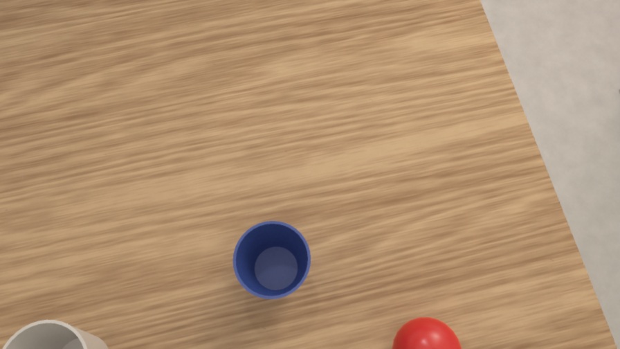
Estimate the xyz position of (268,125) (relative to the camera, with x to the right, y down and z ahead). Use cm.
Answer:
(-5.3, -6.2, 63.2)

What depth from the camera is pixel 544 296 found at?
568mm

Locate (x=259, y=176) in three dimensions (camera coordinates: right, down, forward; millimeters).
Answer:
(-63, 3, 611)

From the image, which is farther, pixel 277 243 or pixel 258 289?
pixel 277 243

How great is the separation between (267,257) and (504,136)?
333mm

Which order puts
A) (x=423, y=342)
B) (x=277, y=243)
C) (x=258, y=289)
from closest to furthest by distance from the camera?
(x=423, y=342)
(x=258, y=289)
(x=277, y=243)

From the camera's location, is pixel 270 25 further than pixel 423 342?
Yes

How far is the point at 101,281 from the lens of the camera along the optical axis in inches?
22.48

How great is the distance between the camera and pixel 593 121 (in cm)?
148.9

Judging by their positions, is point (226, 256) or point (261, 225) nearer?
point (261, 225)

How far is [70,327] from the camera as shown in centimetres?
47.1

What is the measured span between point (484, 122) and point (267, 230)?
0.313m

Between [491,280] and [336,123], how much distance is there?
0.864ft

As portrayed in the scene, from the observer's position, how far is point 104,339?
551mm

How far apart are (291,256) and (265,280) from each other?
0.040 metres

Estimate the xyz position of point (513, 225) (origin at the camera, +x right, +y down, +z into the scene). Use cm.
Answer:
(24.4, 6.1, 59.3)

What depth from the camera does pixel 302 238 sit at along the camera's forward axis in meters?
0.512

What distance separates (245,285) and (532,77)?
1.344 m

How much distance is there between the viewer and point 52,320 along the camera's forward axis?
47.3 centimetres

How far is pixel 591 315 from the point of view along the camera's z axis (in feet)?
1.843

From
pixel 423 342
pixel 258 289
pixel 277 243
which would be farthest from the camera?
pixel 277 243

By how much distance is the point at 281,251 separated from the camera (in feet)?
1.898

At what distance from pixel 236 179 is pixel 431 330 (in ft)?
0.930
